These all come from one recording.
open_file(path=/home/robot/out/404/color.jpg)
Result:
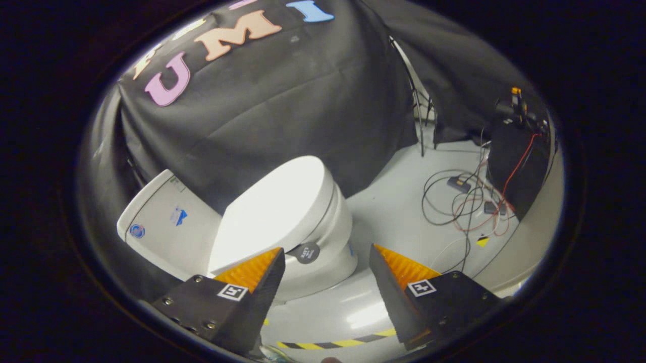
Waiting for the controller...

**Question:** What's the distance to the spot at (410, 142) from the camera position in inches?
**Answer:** About 25.7 inches

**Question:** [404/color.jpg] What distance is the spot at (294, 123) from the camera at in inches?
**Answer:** About 16.4 inches

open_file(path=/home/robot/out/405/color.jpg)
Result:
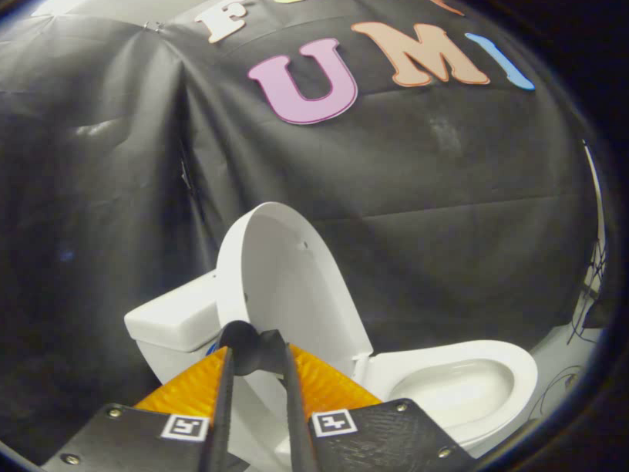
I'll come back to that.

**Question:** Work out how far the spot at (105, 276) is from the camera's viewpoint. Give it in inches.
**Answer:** About 9.7 inches

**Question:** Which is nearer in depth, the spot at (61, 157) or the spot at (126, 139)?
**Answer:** The spot at (61, 157)

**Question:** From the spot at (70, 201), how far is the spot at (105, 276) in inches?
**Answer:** About 5.3 inches

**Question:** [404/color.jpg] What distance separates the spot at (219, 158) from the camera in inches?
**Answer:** About 16.2 inches

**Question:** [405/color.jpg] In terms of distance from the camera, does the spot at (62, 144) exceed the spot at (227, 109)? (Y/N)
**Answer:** N

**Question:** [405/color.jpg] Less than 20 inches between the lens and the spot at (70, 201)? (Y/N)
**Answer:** Y

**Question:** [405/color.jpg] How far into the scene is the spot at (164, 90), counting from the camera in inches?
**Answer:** About 13.0 inches

